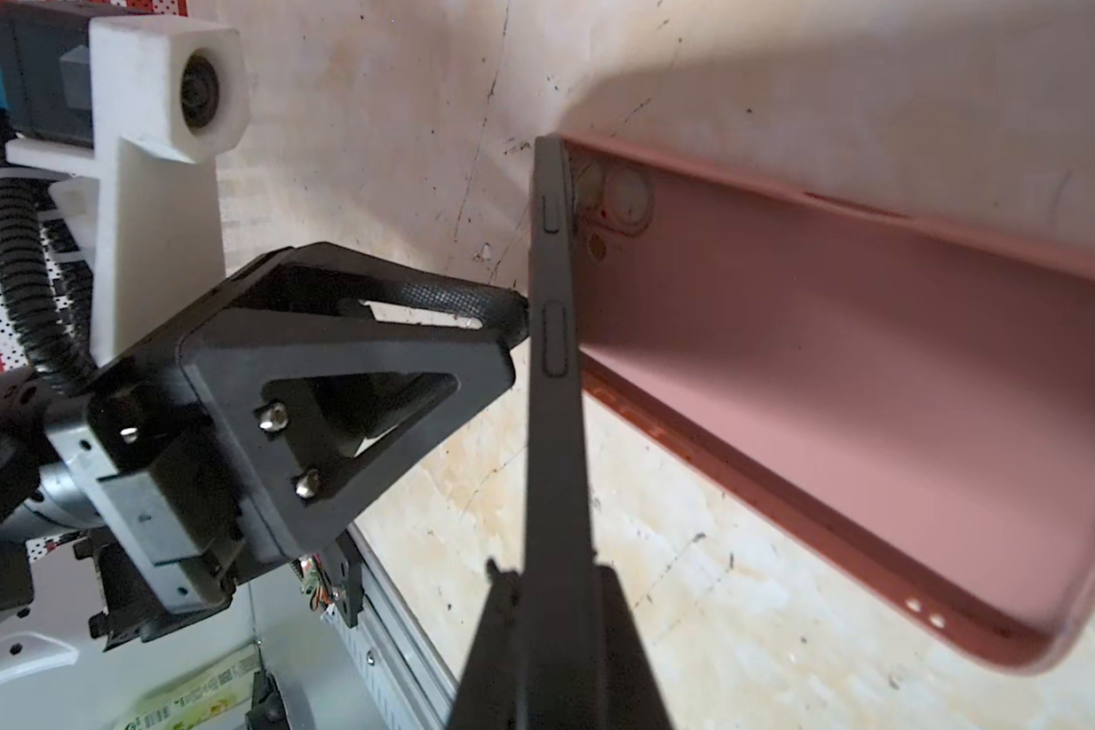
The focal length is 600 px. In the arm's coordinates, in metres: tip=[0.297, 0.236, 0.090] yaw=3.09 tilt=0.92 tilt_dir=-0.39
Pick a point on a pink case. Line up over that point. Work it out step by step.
Pink case: at (925, 382)
Going straight down, the gripper lands at: (790, 464)
Gap right in the picture ≈ 0.026 m
Gap up in the picture ≈ 0.027 m
Picture right, in the arm's axes = (cos(yaw), sin(yaw)) = (cos(3.09), sin(3.09)) = (-0.999, 0.052)
Picture up, in the arm's axes = (-sin(yaw), cos(yaw)) = (-0.052, -0.999)
Move = gap right · picture right + gap up · picture up = 0.026 · (-0.999, 0.052) + 0.027 · (-0.052, -0.999) = (-0.027, -0.026) m
Goal = tip + move = (0.297, 0.236) + (-0.027, -0.026) = (0.270, 0.210) m
Distance to move = √((-0.027)² + (-0.026)²) = 0.037 m
Lined up already (within 0.02 m)? 0.037 ≥ 0.02, so no
